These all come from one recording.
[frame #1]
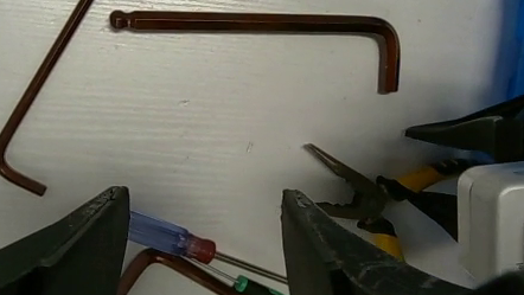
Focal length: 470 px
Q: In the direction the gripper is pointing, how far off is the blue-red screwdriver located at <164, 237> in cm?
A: 4.8
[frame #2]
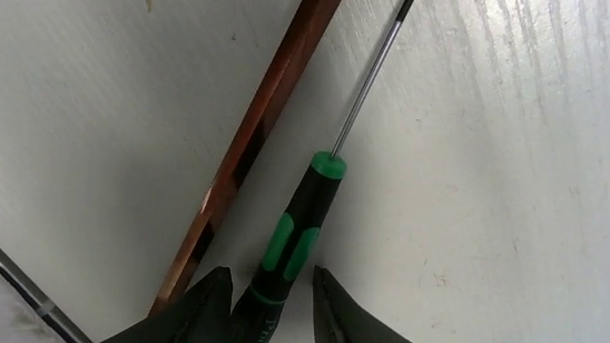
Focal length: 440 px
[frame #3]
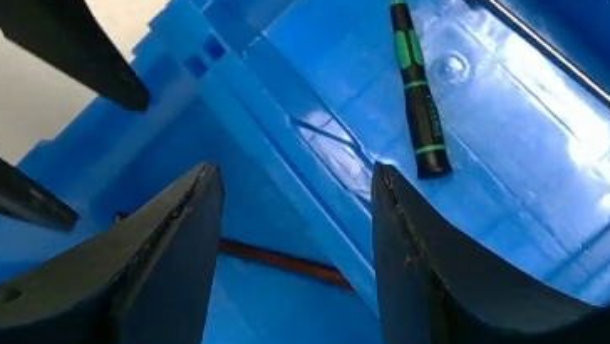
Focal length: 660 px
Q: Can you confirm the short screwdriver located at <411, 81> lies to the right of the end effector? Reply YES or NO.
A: YES
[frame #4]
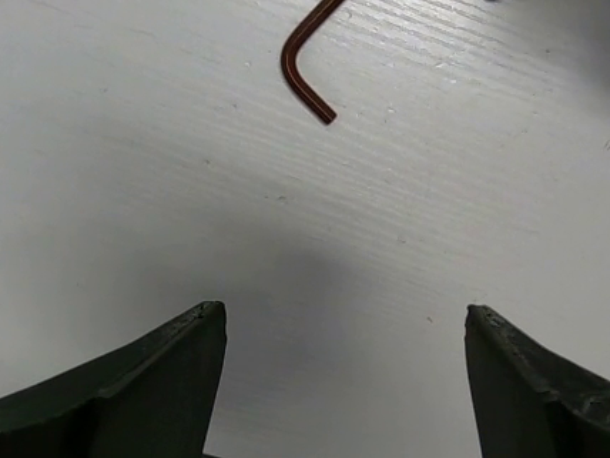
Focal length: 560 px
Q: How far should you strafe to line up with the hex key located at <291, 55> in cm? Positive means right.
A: -2.3
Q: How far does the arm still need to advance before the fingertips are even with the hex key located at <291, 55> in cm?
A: 11.5
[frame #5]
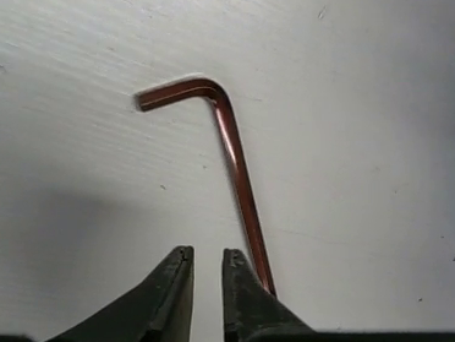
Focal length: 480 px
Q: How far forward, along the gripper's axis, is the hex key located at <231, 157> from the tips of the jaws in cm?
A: 8.4
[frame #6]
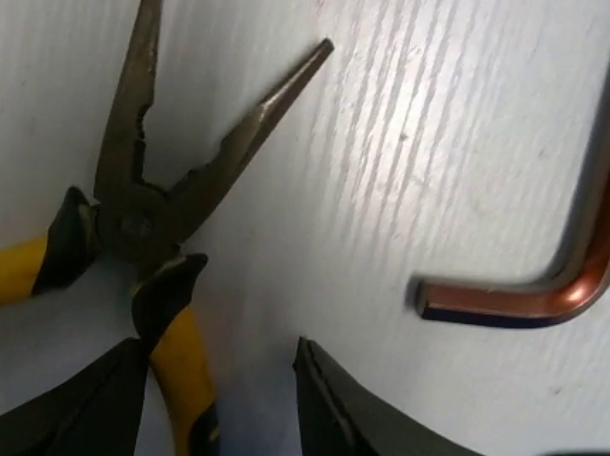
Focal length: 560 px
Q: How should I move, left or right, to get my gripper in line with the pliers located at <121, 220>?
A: left
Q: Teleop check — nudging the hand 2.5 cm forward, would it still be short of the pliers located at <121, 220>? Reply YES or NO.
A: NO
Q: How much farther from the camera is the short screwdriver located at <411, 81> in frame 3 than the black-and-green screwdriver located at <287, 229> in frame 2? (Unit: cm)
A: 21.8
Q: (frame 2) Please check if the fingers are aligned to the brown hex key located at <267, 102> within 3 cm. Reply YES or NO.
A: NO
